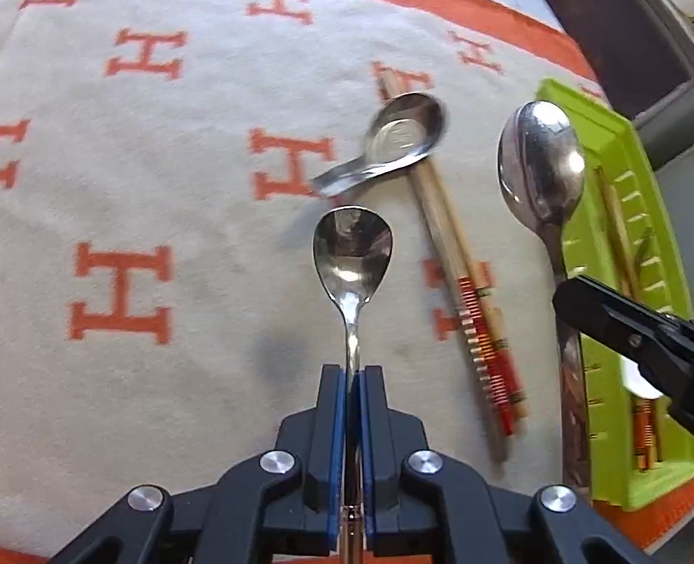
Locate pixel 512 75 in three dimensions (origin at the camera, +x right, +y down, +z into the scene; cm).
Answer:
(14.8, -18.4, 33.2)

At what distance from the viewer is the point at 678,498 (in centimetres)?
24.2

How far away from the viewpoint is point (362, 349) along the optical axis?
0.200 meters

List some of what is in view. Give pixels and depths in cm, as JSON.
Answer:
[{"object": "green tray", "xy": [673, 437], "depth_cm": 23.6}, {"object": "small steel spoon", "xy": [353, 254], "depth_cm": 13.8}, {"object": "steel soup spoon", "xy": [400, 135], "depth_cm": 23.9}]

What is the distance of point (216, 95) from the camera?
0.218 meters

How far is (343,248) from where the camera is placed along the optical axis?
13.7 centimetres

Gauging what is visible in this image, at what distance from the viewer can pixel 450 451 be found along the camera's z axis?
0.644 ft

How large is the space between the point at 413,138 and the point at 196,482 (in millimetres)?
212

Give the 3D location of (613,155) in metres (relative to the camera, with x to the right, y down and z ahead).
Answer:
(0.239, -0.111, 0.321)

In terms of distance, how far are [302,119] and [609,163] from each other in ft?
0.915

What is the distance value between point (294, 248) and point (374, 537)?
0.153 meters

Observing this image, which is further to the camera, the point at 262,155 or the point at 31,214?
the point at 262,155

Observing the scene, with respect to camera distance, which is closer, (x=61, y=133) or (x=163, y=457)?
(x=163, y=457)

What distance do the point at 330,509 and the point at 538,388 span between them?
0.633 feet

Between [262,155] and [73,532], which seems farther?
[262,155]

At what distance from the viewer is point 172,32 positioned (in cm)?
22.3

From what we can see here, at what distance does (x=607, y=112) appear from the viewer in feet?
0.971

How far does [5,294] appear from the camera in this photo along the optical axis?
0.147m
